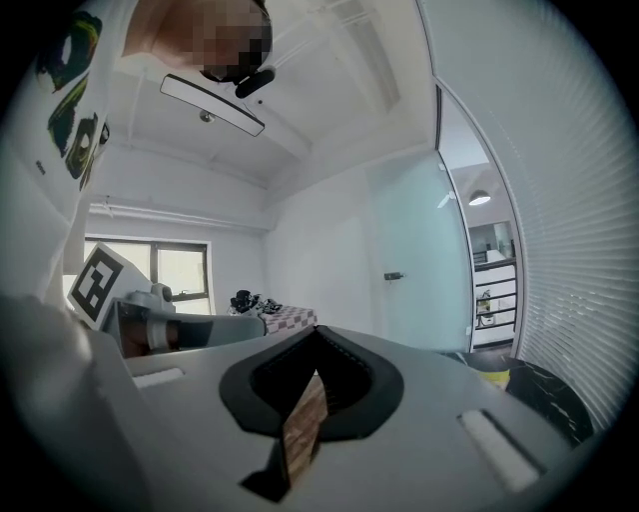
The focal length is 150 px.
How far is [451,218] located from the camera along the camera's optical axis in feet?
3.985

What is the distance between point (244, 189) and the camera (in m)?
2.634

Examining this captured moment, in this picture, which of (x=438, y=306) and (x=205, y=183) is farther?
(x=205, y=183)

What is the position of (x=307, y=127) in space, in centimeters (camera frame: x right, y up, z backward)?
(-19.8, 202.2, -203.0)

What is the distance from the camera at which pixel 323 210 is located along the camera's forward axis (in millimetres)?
2117

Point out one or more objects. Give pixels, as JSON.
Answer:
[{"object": "window", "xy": [151, 274]}]

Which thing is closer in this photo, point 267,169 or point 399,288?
point 399,288

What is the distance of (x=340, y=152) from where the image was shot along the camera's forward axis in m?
2.042

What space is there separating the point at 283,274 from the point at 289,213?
3.484 feet

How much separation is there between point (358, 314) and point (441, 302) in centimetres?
94.9

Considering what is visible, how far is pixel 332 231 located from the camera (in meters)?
2.019

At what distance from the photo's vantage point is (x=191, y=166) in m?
1.828

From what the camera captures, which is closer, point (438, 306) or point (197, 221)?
point (438, 306)

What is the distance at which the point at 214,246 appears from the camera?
2221mm

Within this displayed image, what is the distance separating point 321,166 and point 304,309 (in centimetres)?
209.2

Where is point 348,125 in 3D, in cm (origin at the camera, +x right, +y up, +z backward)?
(47.5, 203.4, -197.6)

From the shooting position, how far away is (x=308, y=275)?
2244mm

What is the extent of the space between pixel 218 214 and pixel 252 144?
1.297 m
